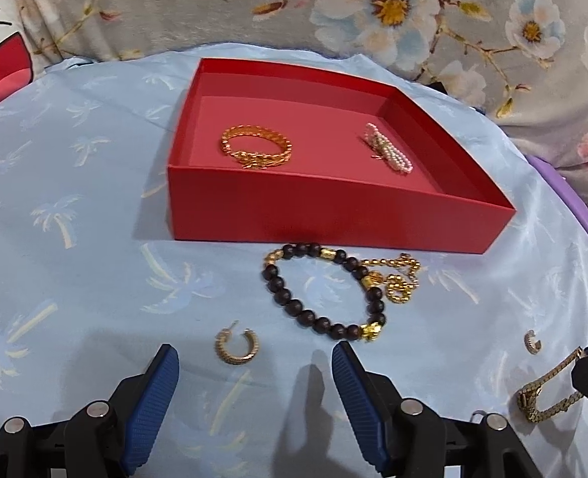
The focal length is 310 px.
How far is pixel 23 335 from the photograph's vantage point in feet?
0.327

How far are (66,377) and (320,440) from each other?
0.366 ft

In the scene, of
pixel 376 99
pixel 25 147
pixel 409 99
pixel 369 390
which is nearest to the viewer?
pixel 369 390

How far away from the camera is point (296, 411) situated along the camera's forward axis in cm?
11.3

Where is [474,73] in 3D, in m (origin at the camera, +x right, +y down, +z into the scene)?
(0.368, -0.333, 0.477)

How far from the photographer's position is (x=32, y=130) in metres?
0.228

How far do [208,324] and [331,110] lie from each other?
30.5cm

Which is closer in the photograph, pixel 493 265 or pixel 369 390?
pixel 369 390

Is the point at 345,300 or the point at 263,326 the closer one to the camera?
the point at 263,326

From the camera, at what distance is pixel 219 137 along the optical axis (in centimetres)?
25.6

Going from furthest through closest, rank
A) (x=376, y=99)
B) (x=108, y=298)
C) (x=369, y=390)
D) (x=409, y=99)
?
(x=376, y=99)
(x=409, y=99)
(x=108, y=298)
(x=369, y=390)

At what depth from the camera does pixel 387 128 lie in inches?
14.02

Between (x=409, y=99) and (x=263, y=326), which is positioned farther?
(x=409, y=99)

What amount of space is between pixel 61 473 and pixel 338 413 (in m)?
0.120

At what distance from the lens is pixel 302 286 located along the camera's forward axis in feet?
0.531

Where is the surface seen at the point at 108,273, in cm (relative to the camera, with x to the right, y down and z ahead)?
(-9.6, 1.6, 13.9)

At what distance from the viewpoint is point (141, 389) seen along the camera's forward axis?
76 millimetres

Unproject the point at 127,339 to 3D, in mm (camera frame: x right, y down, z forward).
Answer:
(-73, 44, 117)

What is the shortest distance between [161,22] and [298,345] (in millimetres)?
514

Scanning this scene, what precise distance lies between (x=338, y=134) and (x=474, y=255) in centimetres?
17.9

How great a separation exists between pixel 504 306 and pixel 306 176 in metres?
0.177

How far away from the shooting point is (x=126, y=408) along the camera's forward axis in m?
0.067

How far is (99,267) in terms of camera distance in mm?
140
